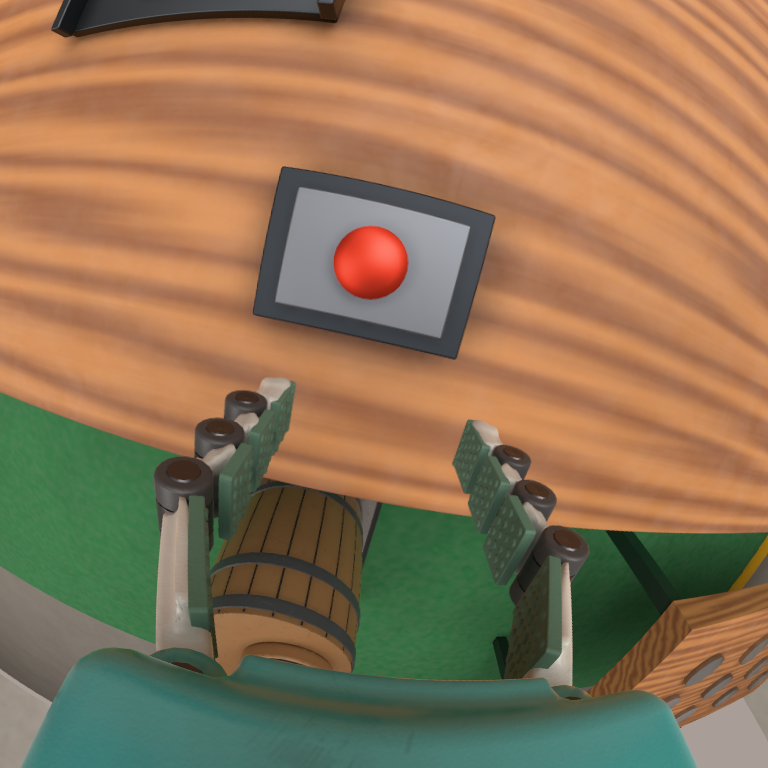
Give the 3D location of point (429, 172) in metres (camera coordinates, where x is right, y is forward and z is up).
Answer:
(0.032, 0.251, 0.149)

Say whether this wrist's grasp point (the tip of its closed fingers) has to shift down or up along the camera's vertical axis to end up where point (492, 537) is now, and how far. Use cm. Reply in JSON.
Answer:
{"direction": "down", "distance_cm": 2.5}

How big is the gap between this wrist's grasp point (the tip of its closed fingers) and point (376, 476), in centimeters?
19.3

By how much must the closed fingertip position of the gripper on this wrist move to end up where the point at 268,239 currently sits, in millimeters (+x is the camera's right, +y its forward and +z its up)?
(-71, 84, 114)

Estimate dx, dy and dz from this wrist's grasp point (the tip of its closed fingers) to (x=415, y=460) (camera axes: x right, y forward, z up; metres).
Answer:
(0.029, 0.180, -0.042)

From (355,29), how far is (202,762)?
35.2 cm

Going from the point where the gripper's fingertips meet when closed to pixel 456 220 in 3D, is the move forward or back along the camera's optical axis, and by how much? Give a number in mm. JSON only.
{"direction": "forward", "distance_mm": 82}

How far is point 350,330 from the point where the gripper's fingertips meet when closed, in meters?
0.121

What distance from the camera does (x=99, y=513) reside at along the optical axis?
57.18 inches

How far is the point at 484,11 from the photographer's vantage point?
0.663ft

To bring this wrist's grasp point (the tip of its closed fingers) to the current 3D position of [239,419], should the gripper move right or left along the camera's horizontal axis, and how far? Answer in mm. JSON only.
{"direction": "left", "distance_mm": 43}

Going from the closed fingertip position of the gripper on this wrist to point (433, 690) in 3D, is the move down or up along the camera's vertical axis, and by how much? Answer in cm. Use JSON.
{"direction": "down", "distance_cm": 1.8}

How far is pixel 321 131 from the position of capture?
9.43 inches

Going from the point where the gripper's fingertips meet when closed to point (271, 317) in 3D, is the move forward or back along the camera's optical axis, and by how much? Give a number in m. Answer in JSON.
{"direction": "forward", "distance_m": 0.102}

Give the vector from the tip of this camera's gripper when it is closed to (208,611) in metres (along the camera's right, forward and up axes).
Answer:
(-0.026, -0.094, -0.015)

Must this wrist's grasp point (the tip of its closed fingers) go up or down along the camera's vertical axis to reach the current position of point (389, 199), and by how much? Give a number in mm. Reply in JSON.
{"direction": "up", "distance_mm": 136}

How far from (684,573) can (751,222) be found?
2381 mm

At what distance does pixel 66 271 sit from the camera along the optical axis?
0.265 m

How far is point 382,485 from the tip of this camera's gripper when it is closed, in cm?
19.9

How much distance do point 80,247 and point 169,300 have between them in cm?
10.8
